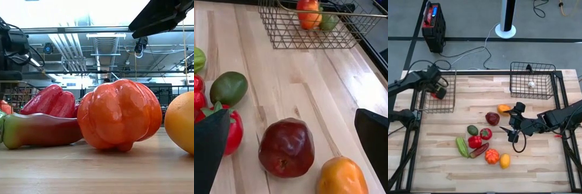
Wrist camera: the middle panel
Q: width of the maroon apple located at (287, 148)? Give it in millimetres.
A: About 73 mm, judging by the image.
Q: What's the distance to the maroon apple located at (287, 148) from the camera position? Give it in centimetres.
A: The maroon apple located at (287, 148) sits about 23.4 cm away.
